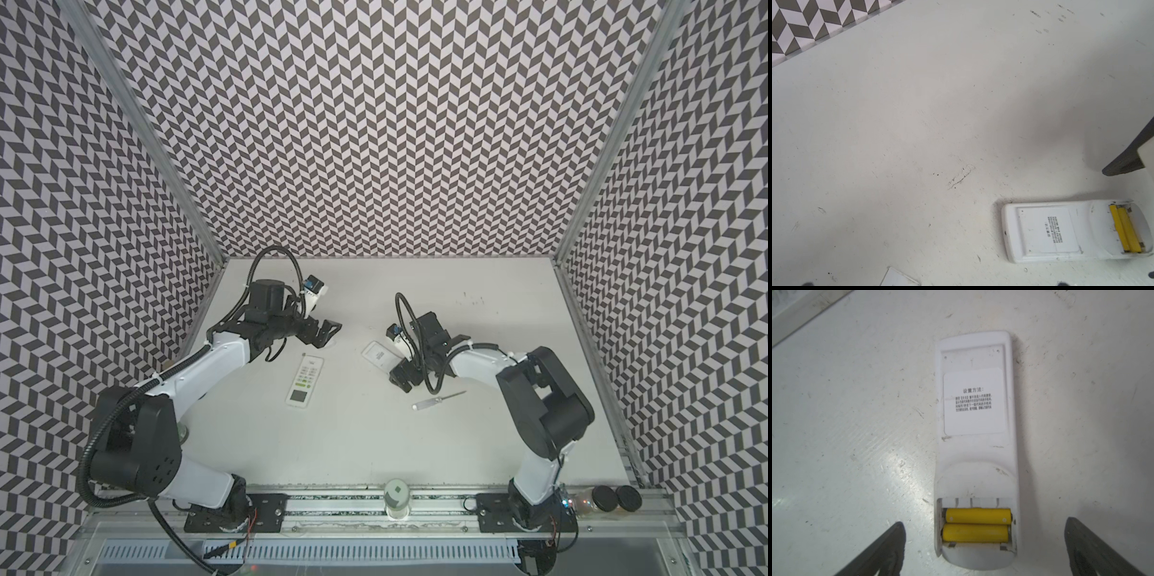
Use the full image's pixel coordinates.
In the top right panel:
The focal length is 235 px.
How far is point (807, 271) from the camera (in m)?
0.231
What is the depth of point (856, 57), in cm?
35.3
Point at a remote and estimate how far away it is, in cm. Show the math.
Position in the image: (1074, 235)
Endpoints: (1003, 234), (1149, 227)
Size in pixels = sqrt((1149 - 1003)^2 + (234 - 227)^2) = 146 px
Real size ≈ 14.9 cm
Depth = focal length * real size / size in pixels = 235 * 14.9 / 146 = 24.0 cm
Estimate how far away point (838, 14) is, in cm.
37.7
